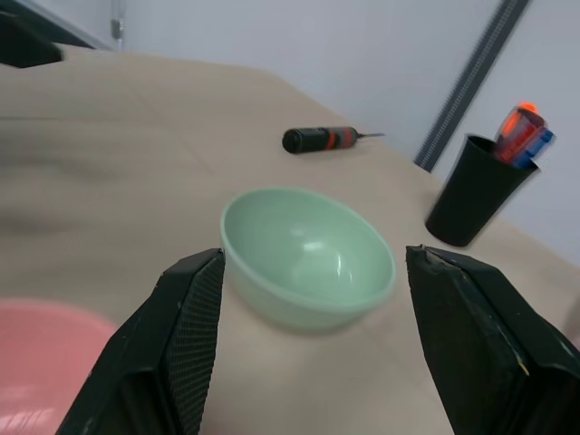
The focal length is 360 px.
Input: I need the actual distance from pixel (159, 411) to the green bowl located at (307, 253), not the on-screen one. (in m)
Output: Roughly 0.247 m
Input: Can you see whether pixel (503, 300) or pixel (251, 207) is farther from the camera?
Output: Pixel (251, 207)
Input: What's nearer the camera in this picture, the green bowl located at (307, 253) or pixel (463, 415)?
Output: Pixel (463, 415)
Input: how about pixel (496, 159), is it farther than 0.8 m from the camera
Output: No
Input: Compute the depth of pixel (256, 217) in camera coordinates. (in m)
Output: Roughly 0.285 m
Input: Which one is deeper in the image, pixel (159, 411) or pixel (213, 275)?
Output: Pixel (213, 275)
